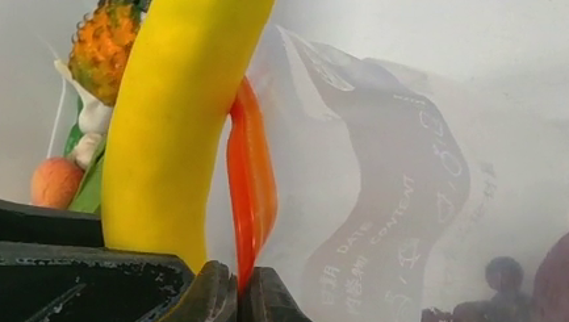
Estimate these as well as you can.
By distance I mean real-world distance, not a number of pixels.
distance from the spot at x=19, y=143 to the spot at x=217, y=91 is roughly 51.9cm
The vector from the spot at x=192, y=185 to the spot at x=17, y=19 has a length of 55.5cm.
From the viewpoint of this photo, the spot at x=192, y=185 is 18.2cm away.
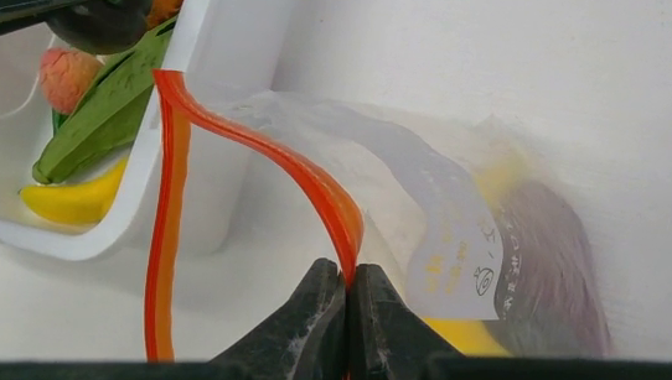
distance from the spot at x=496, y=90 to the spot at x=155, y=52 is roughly 29.7cm
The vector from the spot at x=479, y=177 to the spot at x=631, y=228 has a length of 10.8cm.
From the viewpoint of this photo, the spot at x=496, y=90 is 40.9cm away.
